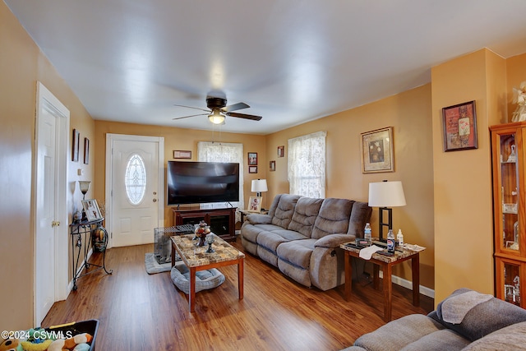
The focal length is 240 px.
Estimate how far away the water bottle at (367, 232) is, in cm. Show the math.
Endpoints: (368, 222), (368, 244)
Real span ~ 25.8 cm
Apparent span = 244 - 222 = 22 px
Depth = focal length * real span / apparent span = 240 * 25.8 / 22 = 281.5 cm
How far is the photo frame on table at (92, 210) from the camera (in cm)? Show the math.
Endpoints: (89, 199), (95, 221)
Real span ~ 31.6 cm
Apparent span = sqrt((95 - 89)**2 + (221 - 199)**2) = 23 px
Depth = focal length * real span / apparent span = 240 * 31.6 / 23 = 329.7 cm
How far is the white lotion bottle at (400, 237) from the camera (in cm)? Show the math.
Endpoints: (399, 228), (400, 245)
Real span ~ 18.0 cm
Apparent span = sqrt((400 - 399)**2 + (245 - 228)**2) = 17 px
Depth = focal length * real span / apparent span = 240 * 18.0 / 17 = 254.1 cm
